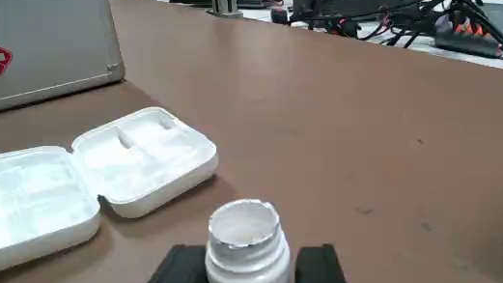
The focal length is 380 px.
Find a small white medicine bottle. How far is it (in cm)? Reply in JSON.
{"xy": [247, 279], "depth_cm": 13.0}
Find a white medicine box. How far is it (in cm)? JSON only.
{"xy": [82, 174], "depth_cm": 24.5}
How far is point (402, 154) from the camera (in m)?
0.281
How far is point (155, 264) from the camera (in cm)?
19.3
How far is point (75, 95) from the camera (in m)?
0.415
